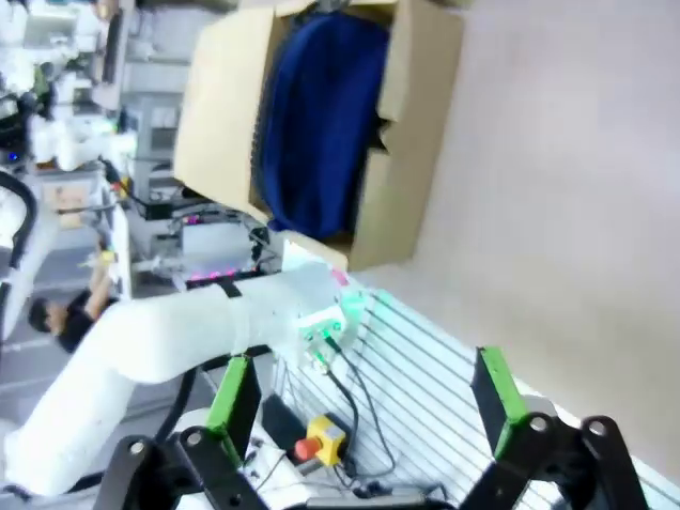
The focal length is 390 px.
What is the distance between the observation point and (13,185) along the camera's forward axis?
1.283 feet

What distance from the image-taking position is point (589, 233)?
0.809 feet

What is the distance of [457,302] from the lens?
34.6cm

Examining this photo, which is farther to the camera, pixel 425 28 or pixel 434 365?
pixel 434 365

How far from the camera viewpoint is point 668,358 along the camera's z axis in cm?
20.2

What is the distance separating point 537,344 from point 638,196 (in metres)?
0.144

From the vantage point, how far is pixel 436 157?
0.338 metres

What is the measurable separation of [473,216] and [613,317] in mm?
145

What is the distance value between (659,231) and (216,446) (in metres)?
0.285

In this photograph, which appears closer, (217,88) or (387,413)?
(217,88)

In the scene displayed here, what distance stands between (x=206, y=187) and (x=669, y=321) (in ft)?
1.668

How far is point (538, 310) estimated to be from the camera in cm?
28.6

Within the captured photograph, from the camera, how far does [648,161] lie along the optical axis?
20.5 centimetres

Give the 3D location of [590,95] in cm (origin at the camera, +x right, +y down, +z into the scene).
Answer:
(18.3, -11.8, 22.9)

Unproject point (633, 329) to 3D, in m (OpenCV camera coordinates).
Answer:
(0.214, 0.053, 0.225)

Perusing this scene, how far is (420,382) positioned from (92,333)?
491 mm

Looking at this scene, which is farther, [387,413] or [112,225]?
[112,225]

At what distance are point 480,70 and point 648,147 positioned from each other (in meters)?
0.153

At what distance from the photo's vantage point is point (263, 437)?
2.553 ft

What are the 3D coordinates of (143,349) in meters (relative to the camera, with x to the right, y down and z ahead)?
(-0.245, 0.117, 0.438)

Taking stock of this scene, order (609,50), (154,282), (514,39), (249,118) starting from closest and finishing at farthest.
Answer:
(609,50), (514,39), (249,118), (154,282)

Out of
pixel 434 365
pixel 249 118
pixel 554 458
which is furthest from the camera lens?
pixel 434 365

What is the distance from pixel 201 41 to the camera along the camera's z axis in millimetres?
474
